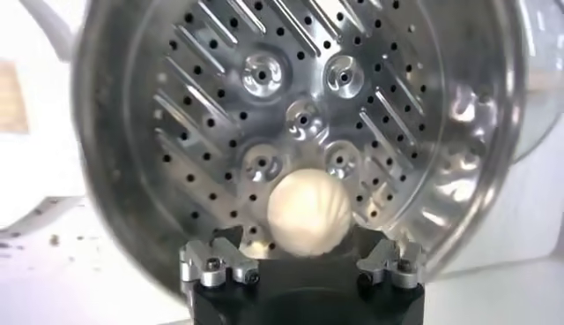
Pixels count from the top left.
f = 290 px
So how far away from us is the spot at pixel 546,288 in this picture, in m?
0.479 m
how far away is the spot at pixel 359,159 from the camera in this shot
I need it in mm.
269 mm
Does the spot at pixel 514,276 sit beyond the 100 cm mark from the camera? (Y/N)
N
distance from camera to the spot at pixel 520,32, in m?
0.195 m
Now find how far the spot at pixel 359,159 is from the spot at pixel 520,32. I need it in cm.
14.5 cm
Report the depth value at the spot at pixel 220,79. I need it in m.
0.224 m
